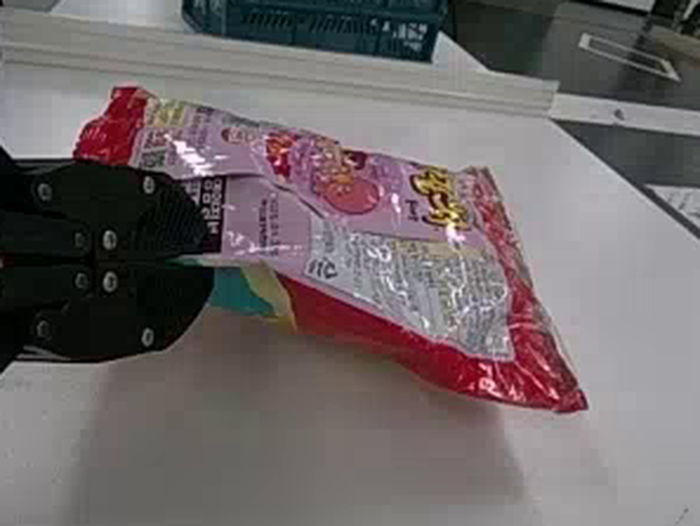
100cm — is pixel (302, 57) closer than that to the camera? yes
